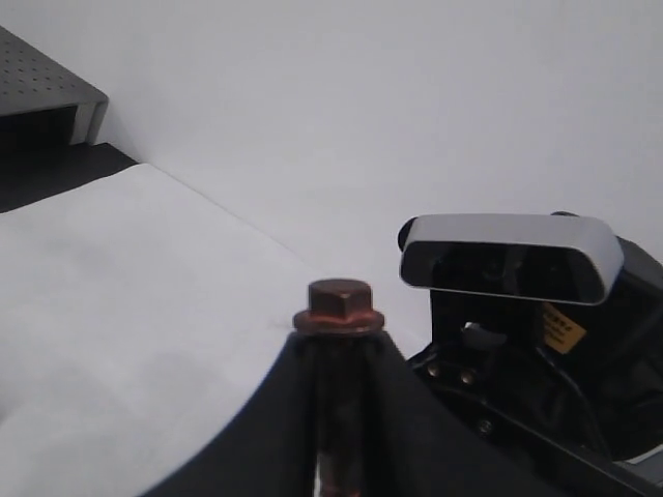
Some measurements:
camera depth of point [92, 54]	74.4 centimetres.
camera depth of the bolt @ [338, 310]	10.7 centimetres.
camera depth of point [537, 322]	21.2 centimetres.
